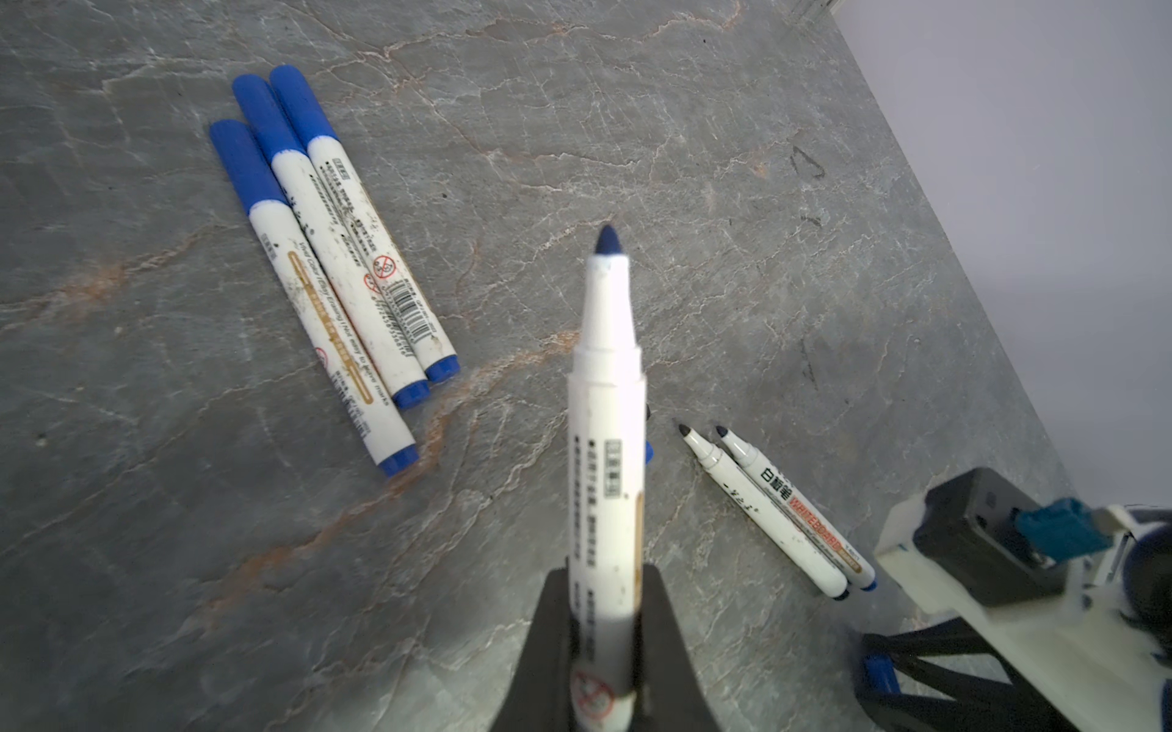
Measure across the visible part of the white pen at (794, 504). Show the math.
Real size ≈ 12.4 cm
Opposite edges: (718, 425), (874, 587)
Apparent size = √((874 - 718)² + (587 - 425)²) = 225 px
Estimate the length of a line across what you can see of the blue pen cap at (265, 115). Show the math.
Real size ≈ 3.4 cm
Opposite edges: (244, 75), (283, 150)
Apparent size = √((283 - 244)² + (150 - 75)²) = 85 px
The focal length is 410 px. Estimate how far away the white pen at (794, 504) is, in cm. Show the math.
Depth = focal length · real size / apparent size = 410 · 12.4 / 225 = 22.6 cm
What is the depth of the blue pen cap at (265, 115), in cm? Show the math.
Depth = focal length · real size / apparent size = 410 · 3.4 / 85 = 16.4 cm
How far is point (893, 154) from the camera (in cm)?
48.5
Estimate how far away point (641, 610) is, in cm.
6.9
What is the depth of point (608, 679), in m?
0.067
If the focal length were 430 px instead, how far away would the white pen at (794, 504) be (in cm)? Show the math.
Depth = focal length · real size / apparent size = 430 · 12.4 / 225 = 23.7 cm
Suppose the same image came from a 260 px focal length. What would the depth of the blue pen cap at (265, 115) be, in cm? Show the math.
Depth = focal length · real size / apparent size = 260 · 3.4 / 85 = 10.4 cm
